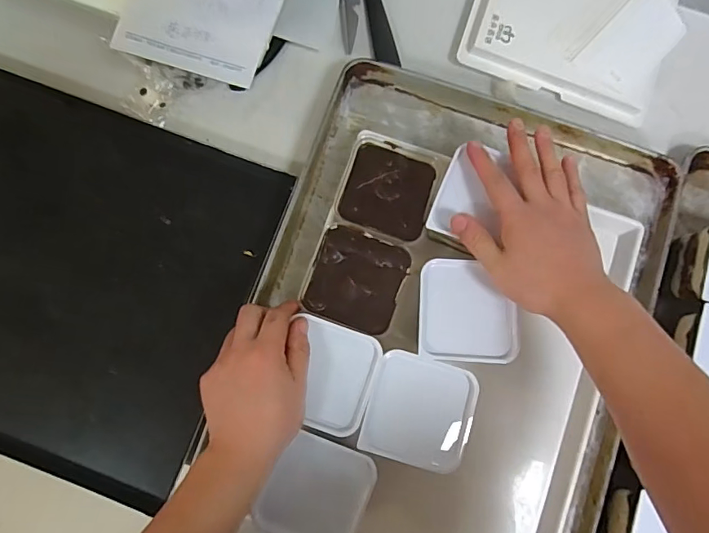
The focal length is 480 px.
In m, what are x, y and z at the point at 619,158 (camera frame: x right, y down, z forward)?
(0.302, -0.122, 0.556)

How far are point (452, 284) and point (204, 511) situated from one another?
0.921ft

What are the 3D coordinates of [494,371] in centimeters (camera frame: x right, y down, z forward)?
(14.6, 11.1, 50.3)

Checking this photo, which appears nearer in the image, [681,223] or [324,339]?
[324,339]

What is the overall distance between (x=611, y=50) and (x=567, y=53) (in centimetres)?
5.4

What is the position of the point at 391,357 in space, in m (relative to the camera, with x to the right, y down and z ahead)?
(0.033, 0.084, 0.437)

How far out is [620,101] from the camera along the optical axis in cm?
58.2

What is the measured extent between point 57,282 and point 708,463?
61.4 cm

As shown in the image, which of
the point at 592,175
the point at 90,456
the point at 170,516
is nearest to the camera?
the point at 170,516

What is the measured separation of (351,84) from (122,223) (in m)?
0.31

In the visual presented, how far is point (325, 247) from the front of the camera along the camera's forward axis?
46.1 centimetres

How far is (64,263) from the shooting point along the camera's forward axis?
0.54 m

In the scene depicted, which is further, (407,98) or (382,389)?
(407,98)

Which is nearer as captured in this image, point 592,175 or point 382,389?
point 382,389

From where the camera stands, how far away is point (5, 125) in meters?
0.57

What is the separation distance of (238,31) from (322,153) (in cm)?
16.3

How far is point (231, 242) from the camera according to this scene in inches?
22.06

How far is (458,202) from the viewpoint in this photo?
0.46 m

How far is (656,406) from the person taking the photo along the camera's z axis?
32.3 centimetres

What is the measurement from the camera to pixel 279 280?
525mm

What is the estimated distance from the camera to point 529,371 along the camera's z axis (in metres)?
0.50

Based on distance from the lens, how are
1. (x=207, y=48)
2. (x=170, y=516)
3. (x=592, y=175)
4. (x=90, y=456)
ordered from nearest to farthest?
1. (x=170, y=516)
2. (x=207, y=48)
3. (x=90, y=456)
4. (x=592, y=175)

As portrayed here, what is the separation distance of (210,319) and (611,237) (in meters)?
0.47
